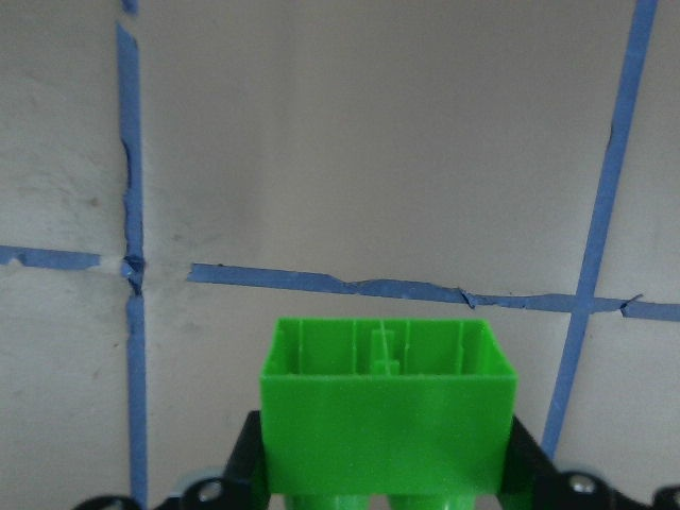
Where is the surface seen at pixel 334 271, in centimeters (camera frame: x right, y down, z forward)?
(-0.4, 0.9, 25.7)

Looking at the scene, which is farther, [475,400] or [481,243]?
[481,243]

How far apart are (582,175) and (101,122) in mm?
235

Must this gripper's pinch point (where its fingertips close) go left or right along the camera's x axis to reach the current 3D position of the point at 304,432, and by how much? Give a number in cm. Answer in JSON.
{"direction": "left", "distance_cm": 2.1}

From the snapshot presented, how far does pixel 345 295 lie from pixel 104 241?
0.413 feet

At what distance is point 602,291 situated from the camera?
10.37 inches

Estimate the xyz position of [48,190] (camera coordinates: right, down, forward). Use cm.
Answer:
(-14.4, -3.2, 24.2)

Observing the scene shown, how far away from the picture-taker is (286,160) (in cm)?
24.1

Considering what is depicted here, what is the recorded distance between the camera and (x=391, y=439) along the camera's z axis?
123 mm

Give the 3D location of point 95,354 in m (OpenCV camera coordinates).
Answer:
(-0.133, 0.054, 0.267)

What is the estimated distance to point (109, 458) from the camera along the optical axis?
0.934 feet

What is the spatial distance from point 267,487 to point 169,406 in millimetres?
162

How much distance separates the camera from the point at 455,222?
0.824ft

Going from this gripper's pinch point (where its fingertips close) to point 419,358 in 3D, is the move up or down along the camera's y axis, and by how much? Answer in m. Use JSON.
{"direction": "up", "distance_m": 0.028}

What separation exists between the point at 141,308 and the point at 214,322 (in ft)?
0.125

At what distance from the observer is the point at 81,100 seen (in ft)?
0.758

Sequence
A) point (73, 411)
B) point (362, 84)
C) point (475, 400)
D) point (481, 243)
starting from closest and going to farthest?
point (475, 400), point (362, 84), point (481, 243), point (73, 411)

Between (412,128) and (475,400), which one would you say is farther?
(412,128)

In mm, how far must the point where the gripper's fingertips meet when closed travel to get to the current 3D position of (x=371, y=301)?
107

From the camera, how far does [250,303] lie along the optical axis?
0.854 feet

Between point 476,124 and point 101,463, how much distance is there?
0.279 metres

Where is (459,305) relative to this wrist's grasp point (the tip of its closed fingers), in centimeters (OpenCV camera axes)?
(5.1, -3.1, 10.3)

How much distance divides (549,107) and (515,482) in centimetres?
17.8

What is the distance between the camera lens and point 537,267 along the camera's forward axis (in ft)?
0.848

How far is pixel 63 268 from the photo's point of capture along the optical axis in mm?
253

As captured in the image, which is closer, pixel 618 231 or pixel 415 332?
pixel 415 332

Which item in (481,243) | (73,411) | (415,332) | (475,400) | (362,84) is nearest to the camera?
(475,400)
